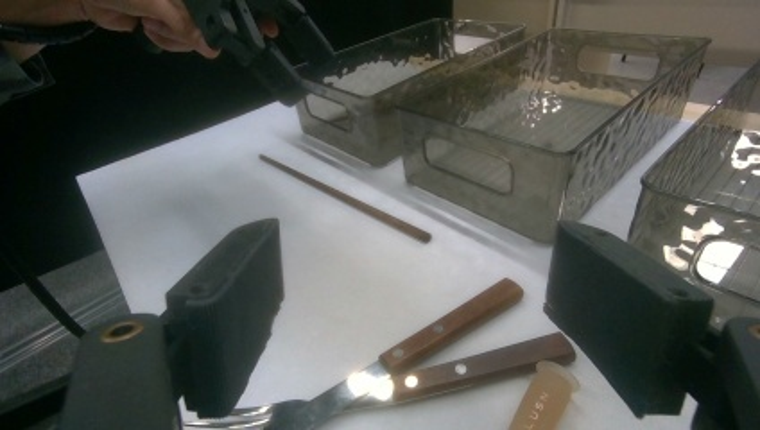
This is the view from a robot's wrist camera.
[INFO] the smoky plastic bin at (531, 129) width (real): 27.3 centimetres.
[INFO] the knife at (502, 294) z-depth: 23.8 centimetres.
